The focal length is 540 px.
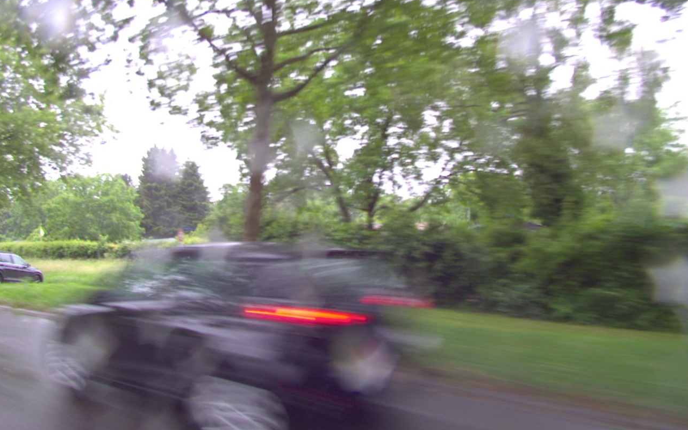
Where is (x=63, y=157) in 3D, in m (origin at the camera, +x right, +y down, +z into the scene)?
(-15.49, -3.10, 28.71)

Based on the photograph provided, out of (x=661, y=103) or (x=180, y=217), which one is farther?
(x=180, y=217)

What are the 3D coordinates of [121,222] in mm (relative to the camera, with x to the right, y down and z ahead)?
(-23935, 790, 56149)

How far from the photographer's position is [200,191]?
78258 millimetres

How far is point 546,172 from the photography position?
63.8ft

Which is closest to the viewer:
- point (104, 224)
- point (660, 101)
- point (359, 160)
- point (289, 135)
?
point (289, 135)

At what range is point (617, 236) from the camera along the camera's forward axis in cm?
1605

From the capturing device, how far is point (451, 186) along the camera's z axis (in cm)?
2934

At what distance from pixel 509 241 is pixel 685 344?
41.1 ft

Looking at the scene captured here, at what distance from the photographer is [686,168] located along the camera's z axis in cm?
2702

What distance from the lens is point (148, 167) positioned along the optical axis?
75.7 metres

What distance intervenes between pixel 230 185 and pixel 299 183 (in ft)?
13.3

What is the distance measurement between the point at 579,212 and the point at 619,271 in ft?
10.7

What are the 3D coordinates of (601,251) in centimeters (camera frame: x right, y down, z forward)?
(765, 108, 1653)

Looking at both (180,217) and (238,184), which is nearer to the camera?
(238,184)

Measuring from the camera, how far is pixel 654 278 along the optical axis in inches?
609

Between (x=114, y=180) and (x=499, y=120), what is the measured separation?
50546 mm

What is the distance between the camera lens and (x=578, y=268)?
1715 cm

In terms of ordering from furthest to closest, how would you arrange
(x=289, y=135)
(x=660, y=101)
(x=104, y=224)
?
(x=104, y=224)
(x=660, y=101)
(x=289, y=135)

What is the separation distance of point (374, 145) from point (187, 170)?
188 feet

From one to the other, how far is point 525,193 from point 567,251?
3.83m

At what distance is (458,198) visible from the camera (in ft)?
93.2

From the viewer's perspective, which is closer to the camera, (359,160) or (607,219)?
(607,219)
